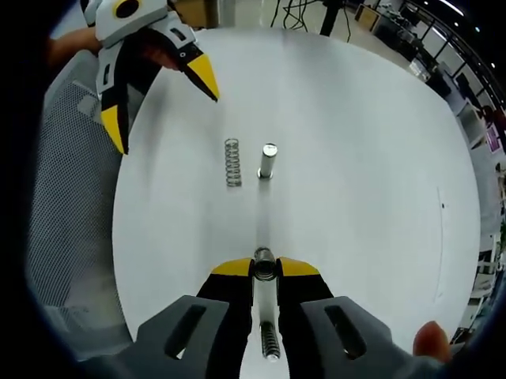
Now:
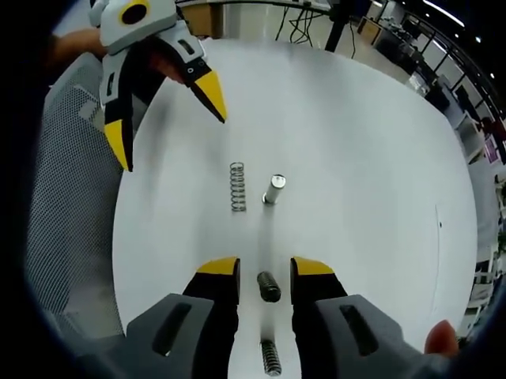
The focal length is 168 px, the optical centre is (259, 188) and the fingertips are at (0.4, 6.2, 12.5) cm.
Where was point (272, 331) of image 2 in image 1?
[272, 311]
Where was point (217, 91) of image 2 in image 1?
[208, 72]
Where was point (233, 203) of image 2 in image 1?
[228, 178]
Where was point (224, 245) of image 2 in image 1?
[222, 227]
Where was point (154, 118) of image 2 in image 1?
[150, 107]
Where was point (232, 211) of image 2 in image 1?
[227, 186]
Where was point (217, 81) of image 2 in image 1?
[209, 63]
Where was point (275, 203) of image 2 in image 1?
[270, 177]
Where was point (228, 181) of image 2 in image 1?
[223, 157]
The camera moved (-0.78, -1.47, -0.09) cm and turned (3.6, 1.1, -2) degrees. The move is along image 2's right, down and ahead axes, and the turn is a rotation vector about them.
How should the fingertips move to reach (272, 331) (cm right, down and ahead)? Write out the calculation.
Match in image 1: (272, 311)
Lens distortion: too large to triangulate
Estimated depth ≈ 13.3 cm
Right of the camera ≈ 1.4 cm
Down from the camera ≈ 15.6 cm
Offset = (right, down, depth) - fingertips = (1.4, 15.6, 13.3) - (0.4, 6.2, 12.5) = (1.0, 9.4, 0.8) cm
Between the fingers? no
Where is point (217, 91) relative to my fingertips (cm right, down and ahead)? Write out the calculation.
Match in image 1: (208, 72)
Lens distortion: too large to triangulate
Estimated depth ≈ 13.1 cm
Right of the camera ≈ -3.8 cm
Down from the camera ≈ -8.7 cm
Offset = (right, down, depth) - fingertips = (-3.8, -8.7, 13.1) - (0.4, 6.2, 12.5) = (-4.2, -14.9, 0.6) cm
Between the fingers? no
